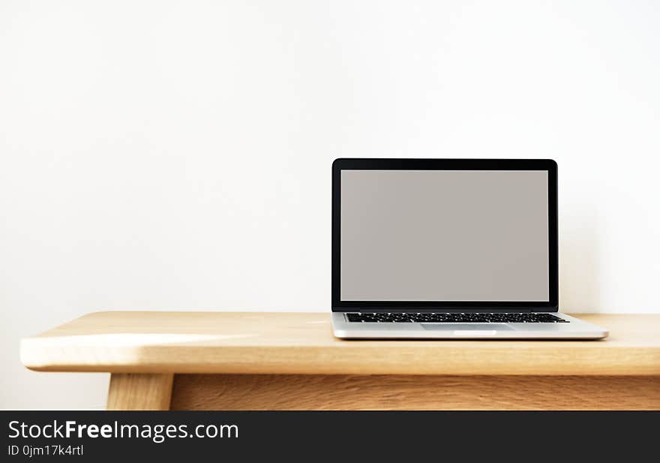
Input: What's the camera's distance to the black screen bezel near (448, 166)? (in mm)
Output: 1038
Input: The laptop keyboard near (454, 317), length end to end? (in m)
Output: 0.281
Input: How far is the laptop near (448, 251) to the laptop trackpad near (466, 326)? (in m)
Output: 0.161
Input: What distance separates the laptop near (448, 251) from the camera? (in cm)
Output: 103.6
